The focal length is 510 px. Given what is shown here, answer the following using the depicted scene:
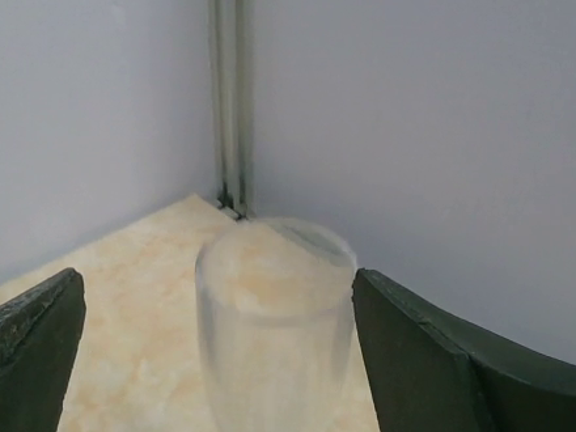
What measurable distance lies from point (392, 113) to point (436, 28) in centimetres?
7.7

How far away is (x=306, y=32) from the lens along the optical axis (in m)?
0.449

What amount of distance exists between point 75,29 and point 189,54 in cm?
12.2

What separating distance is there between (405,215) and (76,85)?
30.8cm

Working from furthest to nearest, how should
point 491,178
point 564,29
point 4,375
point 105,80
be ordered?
point 105,80, point 491,178, point 564,29, point 4,375

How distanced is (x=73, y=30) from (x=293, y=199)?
274mm

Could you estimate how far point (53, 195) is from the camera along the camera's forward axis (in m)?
0.457

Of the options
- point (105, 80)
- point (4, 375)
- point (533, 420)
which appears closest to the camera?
point (533, 420)

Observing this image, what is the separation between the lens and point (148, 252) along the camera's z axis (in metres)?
0.492

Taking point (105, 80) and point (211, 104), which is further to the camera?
point (211, 104)

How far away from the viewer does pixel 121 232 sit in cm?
51.5

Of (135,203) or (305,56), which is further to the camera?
(135,203)

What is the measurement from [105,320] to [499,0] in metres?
0.371

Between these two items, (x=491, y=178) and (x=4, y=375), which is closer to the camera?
(x=4, y=375)

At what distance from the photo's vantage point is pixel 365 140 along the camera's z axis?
0.454 m

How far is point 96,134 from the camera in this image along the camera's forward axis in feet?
1.518

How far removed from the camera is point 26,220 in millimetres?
447

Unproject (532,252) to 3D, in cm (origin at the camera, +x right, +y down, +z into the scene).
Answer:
(17.4, 2.6, 38.5)

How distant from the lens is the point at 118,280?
45.7 cm

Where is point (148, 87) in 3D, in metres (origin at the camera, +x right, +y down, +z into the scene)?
(-0.135, -0.125, 0.483)

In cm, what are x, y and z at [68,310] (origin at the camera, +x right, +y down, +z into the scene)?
(-5.7, 2.5, 12.8)

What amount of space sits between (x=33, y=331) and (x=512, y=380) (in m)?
0.089

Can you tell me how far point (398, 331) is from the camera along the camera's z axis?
11.5cm
